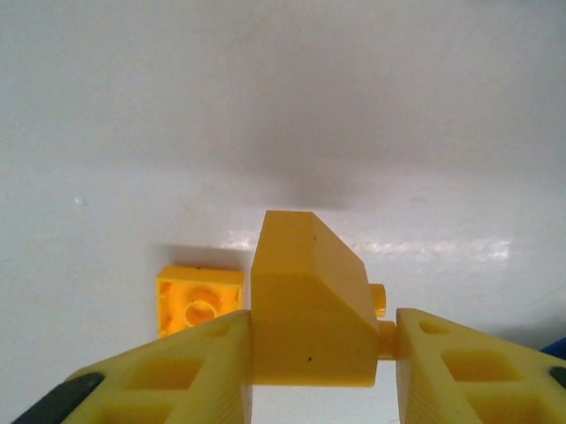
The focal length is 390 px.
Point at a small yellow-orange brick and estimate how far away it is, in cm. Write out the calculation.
Pixel: (201, 302)
Endpoints: (156, 301), (243, 301)
Apparent span = 243 − 156 = 87 px
True span ≈ 3.2 cm
Distance = focal length × true span / apparent span = 390 × 3.2 / 87 = 14.3 cm
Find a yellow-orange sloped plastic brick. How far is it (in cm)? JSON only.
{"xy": [313, 315], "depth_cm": 8.5}
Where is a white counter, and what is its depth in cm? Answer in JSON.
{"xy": [298, 66], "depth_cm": 13.2}
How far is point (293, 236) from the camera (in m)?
0.098
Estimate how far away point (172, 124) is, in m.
0.137
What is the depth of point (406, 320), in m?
0.083
